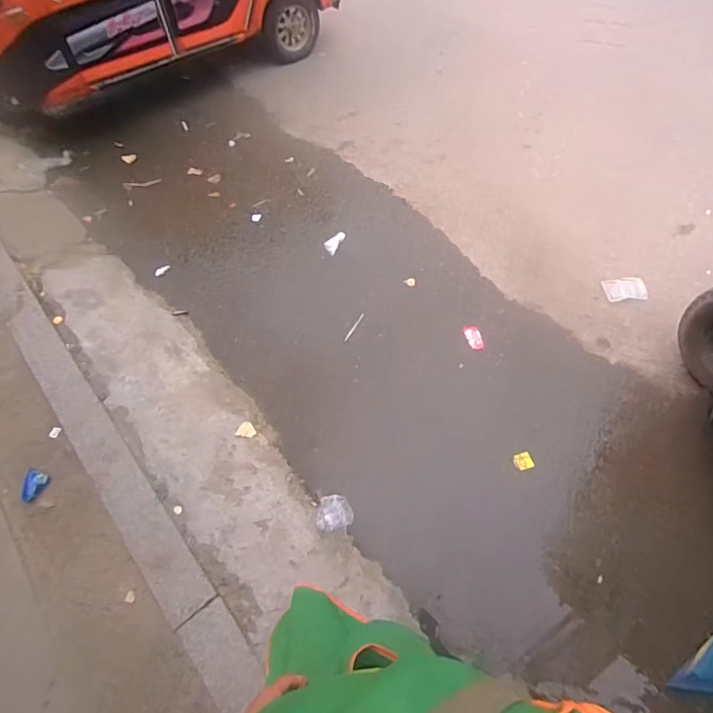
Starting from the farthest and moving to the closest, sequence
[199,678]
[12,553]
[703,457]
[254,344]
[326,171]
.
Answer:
1. [326,171]
2. [254,344]
3. [703,457]
4. [12,553]
5. [199,678]

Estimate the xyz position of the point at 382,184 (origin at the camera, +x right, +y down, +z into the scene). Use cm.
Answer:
(14.1, -92.2, 248.9)

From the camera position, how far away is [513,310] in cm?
203.1

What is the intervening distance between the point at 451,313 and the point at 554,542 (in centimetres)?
96.8

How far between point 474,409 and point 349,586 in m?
0.772

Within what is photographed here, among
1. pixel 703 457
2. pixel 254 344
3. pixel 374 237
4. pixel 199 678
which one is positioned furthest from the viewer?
pixel 374 237

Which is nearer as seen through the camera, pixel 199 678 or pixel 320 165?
pixel 199 678

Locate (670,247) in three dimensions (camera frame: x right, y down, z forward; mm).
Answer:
(1464, -508, 2171)

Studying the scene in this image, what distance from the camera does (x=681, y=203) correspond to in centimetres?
233.0

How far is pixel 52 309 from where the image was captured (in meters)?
1.854

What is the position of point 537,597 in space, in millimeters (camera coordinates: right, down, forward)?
(553, 738, 1422)

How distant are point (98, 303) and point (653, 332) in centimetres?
230.6

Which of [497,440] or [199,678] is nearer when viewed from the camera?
[199,678]

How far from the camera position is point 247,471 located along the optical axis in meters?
1.570

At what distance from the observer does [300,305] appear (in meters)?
2.090

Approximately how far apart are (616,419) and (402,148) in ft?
6.085

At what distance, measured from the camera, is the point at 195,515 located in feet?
4.656

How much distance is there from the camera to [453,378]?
1.840m

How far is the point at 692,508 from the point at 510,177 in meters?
1.792

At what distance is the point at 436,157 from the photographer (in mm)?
2637

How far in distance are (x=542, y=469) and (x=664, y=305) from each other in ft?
3.215

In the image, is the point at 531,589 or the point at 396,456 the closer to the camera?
the point at 531,589

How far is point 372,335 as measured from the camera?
1980 millimetres
